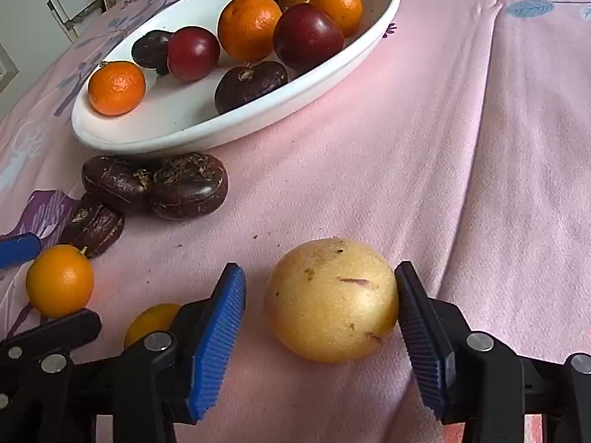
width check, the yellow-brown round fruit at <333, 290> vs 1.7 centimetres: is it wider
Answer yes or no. Yes.
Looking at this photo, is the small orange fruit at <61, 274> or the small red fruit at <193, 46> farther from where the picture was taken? The small red fruit.
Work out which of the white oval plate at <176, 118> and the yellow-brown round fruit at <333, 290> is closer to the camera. The yellow-brown round fruit.
